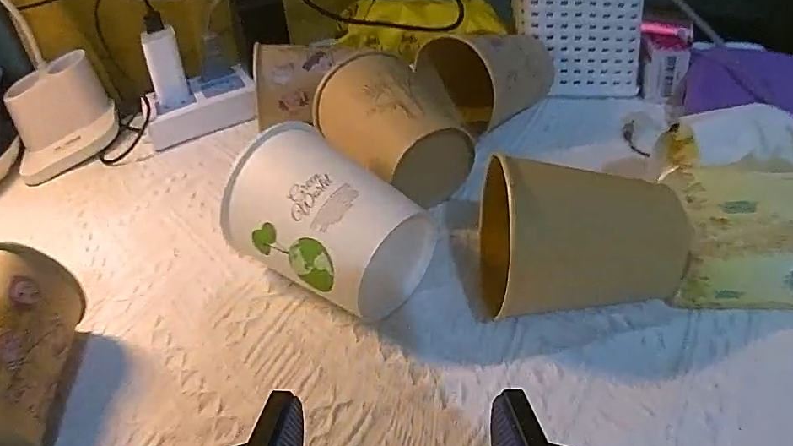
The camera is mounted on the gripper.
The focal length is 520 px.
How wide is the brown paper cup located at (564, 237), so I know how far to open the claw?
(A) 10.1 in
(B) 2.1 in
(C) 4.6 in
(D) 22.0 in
B
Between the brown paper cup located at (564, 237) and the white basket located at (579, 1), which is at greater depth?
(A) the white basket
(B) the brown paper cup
A
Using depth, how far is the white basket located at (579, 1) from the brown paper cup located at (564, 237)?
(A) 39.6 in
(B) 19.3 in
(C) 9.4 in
C
